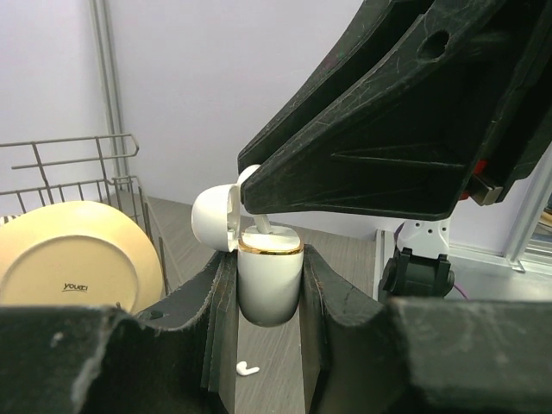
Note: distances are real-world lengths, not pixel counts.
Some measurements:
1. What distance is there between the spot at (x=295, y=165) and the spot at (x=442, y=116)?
Around 5.3 cm.
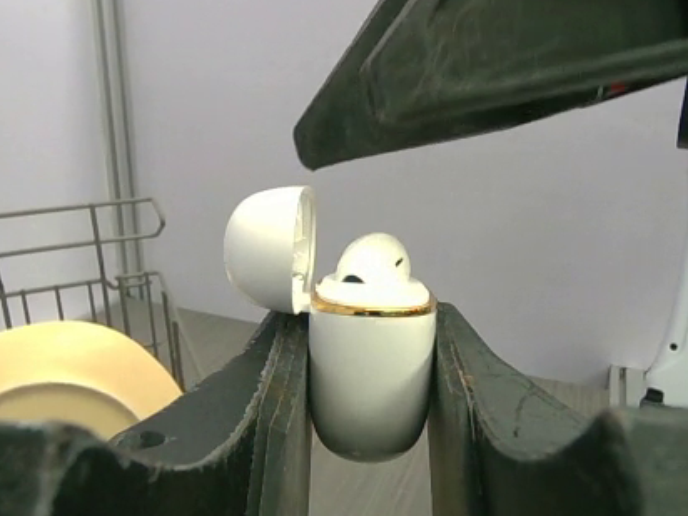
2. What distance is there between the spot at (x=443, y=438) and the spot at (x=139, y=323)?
Around 89.2 cm.
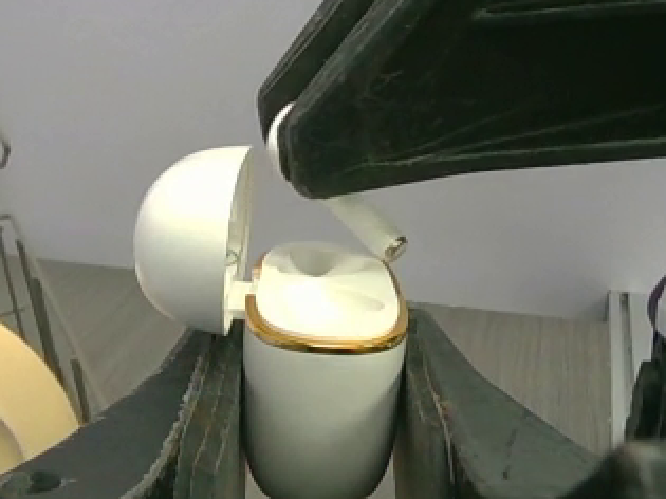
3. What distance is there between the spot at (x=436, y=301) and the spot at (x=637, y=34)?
Around 73.9 cm.
